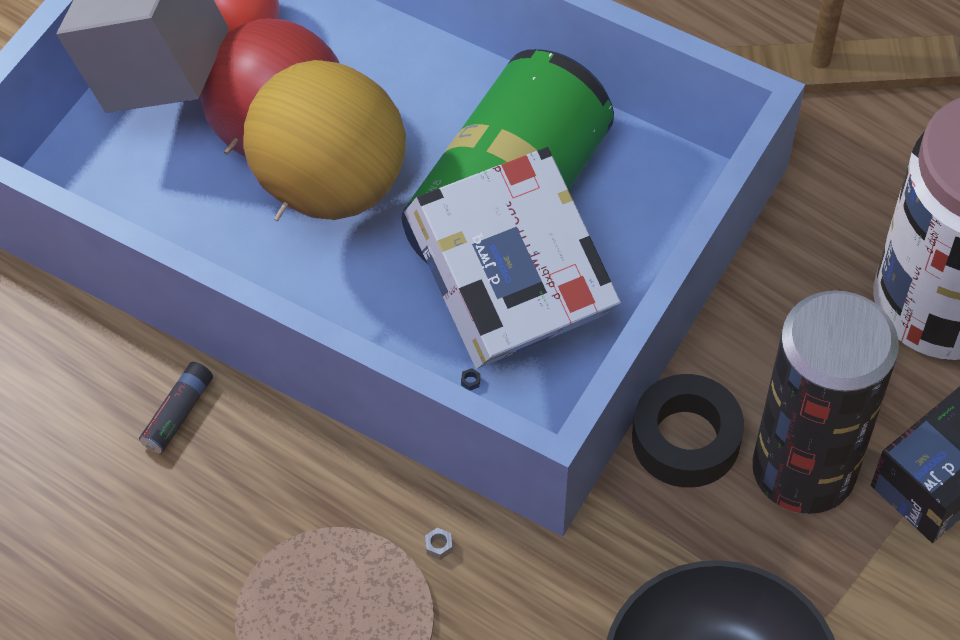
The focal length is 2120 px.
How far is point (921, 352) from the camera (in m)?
1.107
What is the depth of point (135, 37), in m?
1.083
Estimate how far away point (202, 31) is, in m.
1.117
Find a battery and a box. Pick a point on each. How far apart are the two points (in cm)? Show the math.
Battery: pixel (176, 407), depth ≈ 108.3 cm
Box: pixel (511, 257), depth ≈ 104.8 cm
Offset across the image ≈ 18.6 cm
Depth offset = 108.3 - 104.8 = 3.5 cm
Distance = sqrt(offset across the image^2 + depth offset^2) = sqrt(18.6^2 + 3.5^2) = 18.9 cm
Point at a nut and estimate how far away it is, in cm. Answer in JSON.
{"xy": [470, 374], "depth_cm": 110.2}
